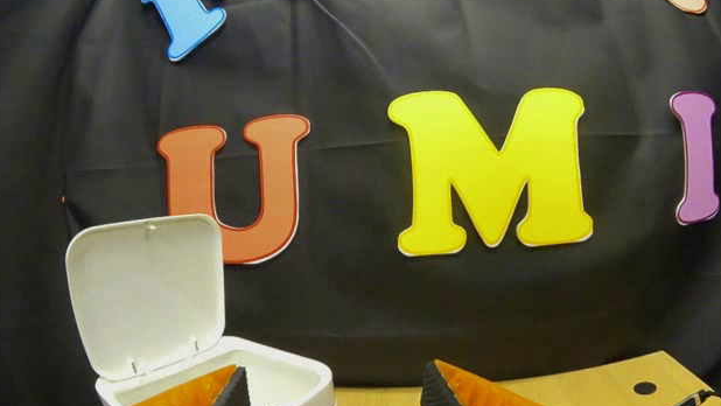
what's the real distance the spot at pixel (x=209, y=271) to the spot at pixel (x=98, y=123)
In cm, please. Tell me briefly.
The distance from the spot at pixel (x=209, y=271) to the spot at pixel (x=98, y=123) is 55.9 centimeters.
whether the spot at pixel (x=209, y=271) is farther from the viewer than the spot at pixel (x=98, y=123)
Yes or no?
No
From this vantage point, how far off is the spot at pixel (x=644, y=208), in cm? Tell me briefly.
The depth of the spot at pixel (x=644, y=208) is 53.5 centimeters.
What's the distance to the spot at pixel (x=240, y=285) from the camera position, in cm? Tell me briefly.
The camera sees the spot at pixel (x=240, y=285) at a depth of 64.7 centimeters.
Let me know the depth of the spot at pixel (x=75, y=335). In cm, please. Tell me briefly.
From where the picture was taken, the spot at pixel (x=75, y=335) is about 62.1 centimeters away.
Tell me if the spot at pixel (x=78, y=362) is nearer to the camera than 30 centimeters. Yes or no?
No
